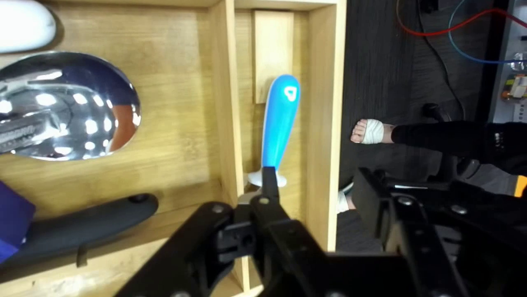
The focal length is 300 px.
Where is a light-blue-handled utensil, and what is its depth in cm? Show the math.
Location: (280, 119)
Edges: (263, 127), (291, 131)
Size in the image = sqrt((291 - 263)^2 + (131 - 127)^2) = 28 px
True size ≈ 2.2 cm
Depth = focal length * true size / size in the image = 300 * 2.2 / 28 = 23.6 cm
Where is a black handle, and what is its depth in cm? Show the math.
Location: (94, 220)
Edges: (72, 212), (82, 245)
Size in the image = sqrt((82 - 72)^2 + (245 - 212)^2) = 34 px
True size ≈ 2.1 cm
Depth = focal length * true size / size in the image = 300 * 2.1 / 34 = 18.5 cm
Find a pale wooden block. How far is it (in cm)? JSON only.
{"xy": [273, 53], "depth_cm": 22.9}
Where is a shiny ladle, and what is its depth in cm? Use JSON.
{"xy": [74, 107], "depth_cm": 16.6}
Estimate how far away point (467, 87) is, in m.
1.513
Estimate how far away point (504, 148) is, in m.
0.974
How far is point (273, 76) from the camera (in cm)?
23.4
